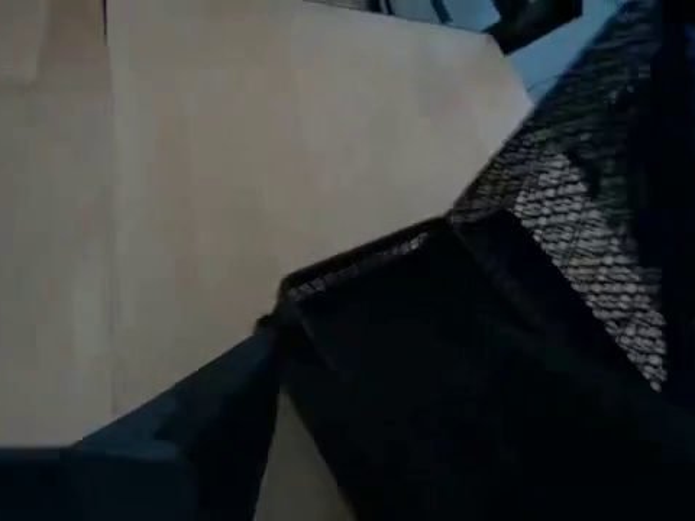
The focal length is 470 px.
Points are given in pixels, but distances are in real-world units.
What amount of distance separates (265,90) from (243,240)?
0.496 feet

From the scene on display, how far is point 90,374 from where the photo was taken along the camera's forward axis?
0.243 meters

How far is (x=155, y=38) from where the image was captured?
382mm

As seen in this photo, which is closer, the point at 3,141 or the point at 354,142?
the point at 3,141

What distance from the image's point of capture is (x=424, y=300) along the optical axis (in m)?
0.148

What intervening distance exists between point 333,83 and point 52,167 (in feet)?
0.787

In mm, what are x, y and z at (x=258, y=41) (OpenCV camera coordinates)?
(-80, -197, 420)

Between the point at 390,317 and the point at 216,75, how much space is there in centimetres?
31.8

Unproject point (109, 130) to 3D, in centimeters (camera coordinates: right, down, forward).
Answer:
(-16.5, -9.0, 32.3)

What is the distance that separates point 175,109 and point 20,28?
12.8 centimetres

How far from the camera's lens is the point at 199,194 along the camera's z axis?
32.0 centimetres

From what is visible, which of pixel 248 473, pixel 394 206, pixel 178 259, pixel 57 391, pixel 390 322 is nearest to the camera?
pixel 248 473

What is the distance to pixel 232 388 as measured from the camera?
0.237 feet

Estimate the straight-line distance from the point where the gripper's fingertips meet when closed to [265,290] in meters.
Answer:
0.200

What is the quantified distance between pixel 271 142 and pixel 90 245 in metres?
0.153

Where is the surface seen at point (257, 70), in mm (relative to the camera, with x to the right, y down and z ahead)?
(-77, -163, 401)

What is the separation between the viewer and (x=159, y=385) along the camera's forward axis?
251mm

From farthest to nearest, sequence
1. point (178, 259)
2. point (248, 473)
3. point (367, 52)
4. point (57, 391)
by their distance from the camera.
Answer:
point (367, 52) > point (178, 259) > point (57, 391) > point (248, 473)

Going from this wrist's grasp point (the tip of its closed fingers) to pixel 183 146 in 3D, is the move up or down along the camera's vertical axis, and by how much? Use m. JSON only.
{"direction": "up", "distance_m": 0.101}

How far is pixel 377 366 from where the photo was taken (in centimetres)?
13.0

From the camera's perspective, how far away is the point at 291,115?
38.7 cm

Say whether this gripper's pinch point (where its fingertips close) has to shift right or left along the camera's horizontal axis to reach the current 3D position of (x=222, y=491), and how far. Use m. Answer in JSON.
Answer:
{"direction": "left", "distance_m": 0.027}

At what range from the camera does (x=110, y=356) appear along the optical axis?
9.84 inches

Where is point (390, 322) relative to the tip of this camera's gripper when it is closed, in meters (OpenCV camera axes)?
(0.003, -0.001, 0.030)

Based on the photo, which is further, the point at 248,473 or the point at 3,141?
the point at 3,141

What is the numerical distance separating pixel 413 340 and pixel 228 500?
0.259 feet

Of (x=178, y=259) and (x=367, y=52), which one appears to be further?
(x=367, y=52)
